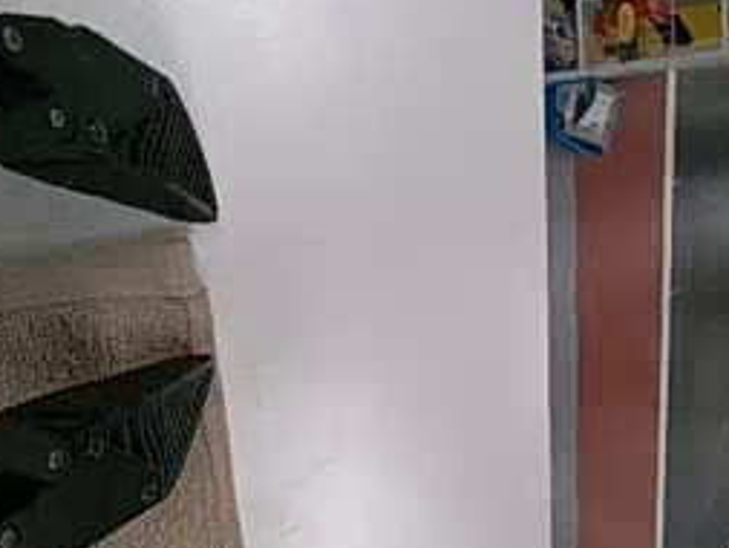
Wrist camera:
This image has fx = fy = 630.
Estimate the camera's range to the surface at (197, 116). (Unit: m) Maybe 0.204 meters.
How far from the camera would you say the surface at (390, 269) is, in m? It's about 0.271 meters away.
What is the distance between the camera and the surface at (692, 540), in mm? 3395 millimeters or so.
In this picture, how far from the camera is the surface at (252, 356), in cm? Approximately 22.7 centimeters.
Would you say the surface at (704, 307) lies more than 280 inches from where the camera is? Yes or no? no
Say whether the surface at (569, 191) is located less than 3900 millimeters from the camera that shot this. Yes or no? yes
